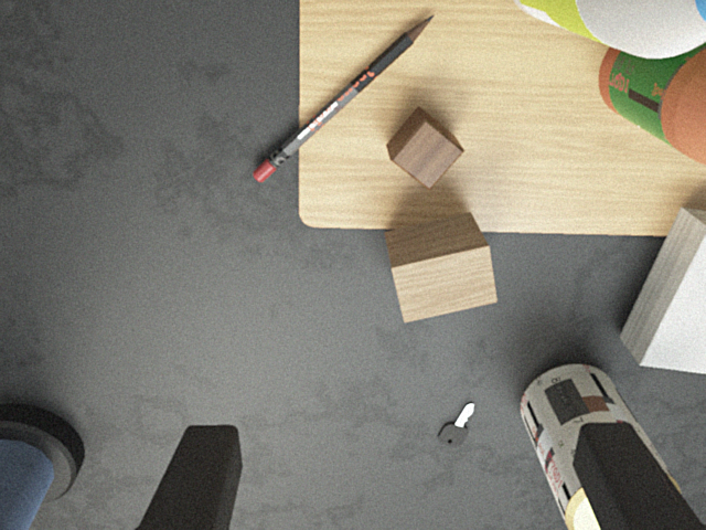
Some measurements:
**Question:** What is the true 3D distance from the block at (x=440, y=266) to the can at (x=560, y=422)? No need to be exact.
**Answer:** roughly 16 cm

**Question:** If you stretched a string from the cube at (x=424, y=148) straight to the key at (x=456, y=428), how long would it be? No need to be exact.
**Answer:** roughly 25 cm

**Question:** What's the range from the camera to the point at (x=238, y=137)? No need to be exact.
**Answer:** roughly 37 cm

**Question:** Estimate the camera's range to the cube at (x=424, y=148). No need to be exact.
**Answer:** roughly 34 cm

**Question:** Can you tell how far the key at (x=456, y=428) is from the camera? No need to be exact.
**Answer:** roughly 48 cm

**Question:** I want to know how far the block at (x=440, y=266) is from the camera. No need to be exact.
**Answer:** roughly 36 cm

